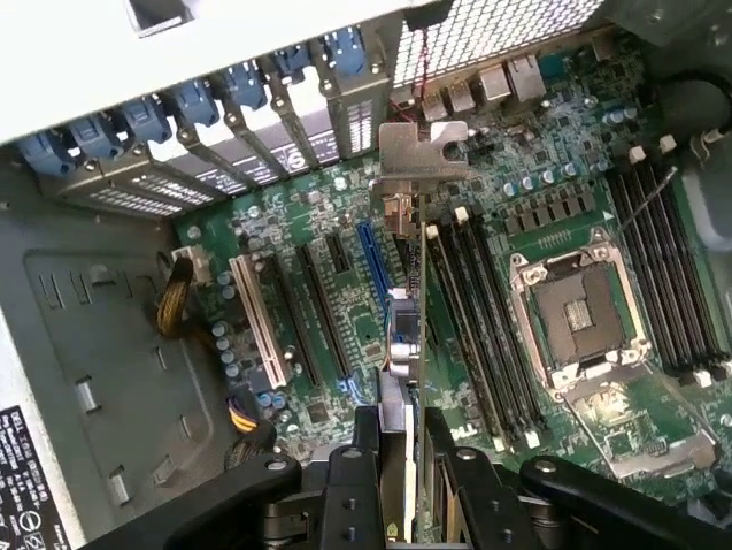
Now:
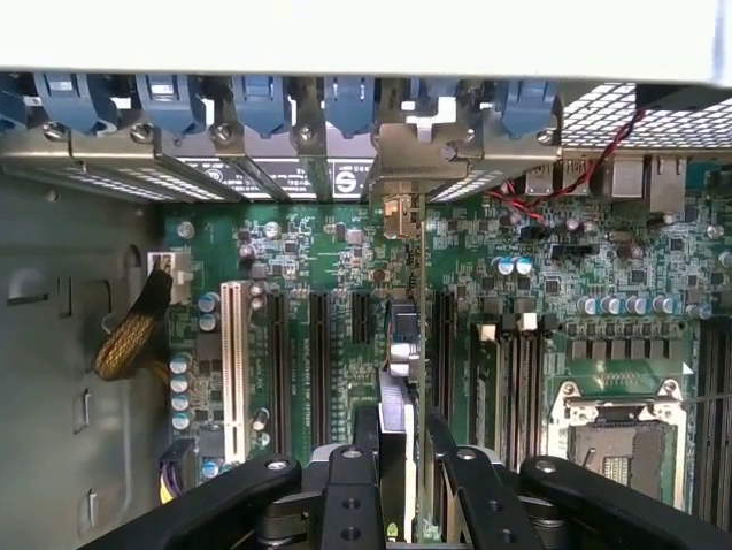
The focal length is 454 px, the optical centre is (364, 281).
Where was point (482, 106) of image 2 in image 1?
[331, 65]
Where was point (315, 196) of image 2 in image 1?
[277, 177]
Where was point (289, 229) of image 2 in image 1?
[266, 207]
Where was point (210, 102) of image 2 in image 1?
[171, 118]
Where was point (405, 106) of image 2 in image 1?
[284, 81]
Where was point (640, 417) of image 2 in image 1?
[581, 263]
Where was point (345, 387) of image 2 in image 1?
[345, 310]
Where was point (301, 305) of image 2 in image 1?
[293, 260]
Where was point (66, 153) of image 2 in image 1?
[100, 176]
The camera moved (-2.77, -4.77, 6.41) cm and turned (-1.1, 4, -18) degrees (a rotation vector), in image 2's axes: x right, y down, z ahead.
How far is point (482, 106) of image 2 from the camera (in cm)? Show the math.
Match in image 1: (331, 65)
Lens distortion: small
Corrected for the turn = (331, 65) rotated by (1.1, -4, 18) degrees = (370, 49)
Disparity in x = 370 − 482 = -112 px
Pixels from centre = 370 − 364 = 6 px
Depth = (focal length × move right − pixels from centre × move ahead) / disparity = (454 × (-2.77) − 6 × 6.41) / (-112) = (-1257.58 − 38.46) / (-112) = -1296.04 / (-112) = 11.6 cm
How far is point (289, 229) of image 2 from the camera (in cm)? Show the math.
Match in image 1: (266, 207)
Lens distortion: small
Corrected for the turn = (266, 207) rotated by (1.1, -4, 18) degrees = (262, 165)
Disparity in y = 165 − 229 = -64 px
Pixels from centre = 165 − 281 = -116 px
Depth = (focal length × move down − pixels from centre × move ahead) / disparity = (454 × (-4.77) − (-116) × 6.41) / (-64) = (-2165.58 − (-743.56)) / (-64) = -1422.02 / (-64) = 22.2 cm
